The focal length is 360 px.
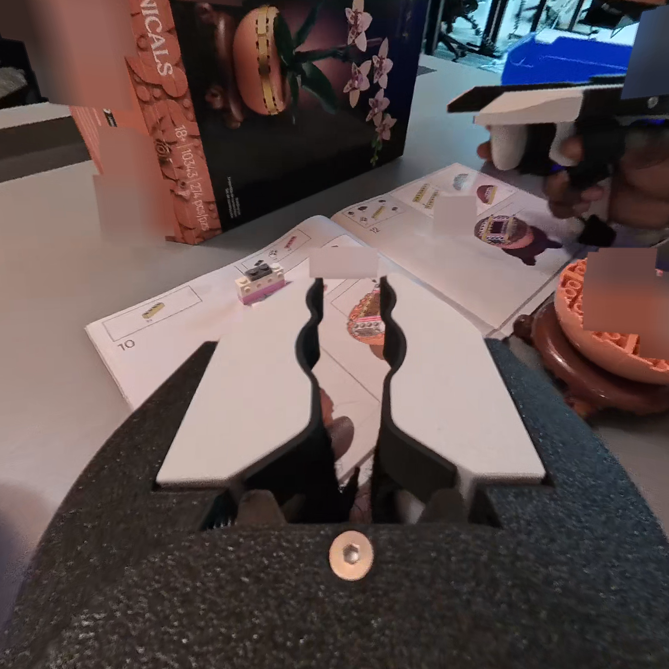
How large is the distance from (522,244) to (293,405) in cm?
29.4

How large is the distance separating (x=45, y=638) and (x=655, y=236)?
1.153ft

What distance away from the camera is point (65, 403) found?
0.647ft

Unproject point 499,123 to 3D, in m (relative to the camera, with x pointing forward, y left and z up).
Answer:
(0.198, -0.097, 0.125)

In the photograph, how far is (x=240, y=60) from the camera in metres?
0.221

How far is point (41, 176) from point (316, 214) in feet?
0.853

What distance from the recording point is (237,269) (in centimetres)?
26.5

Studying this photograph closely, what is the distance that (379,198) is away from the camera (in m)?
0.338

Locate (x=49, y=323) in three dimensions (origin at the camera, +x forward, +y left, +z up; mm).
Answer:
(230, 171, 9)

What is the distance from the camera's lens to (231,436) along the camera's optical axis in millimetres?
74

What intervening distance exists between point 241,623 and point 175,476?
0.028 metres

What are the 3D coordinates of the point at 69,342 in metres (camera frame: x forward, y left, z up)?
(0.221, 0.153, -0.002)

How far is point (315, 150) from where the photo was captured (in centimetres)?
30.6

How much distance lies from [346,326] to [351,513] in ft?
0.347

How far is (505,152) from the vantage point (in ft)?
0.819

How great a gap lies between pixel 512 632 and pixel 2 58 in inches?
91.91

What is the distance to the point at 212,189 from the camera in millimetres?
264

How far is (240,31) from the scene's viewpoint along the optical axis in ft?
0.689
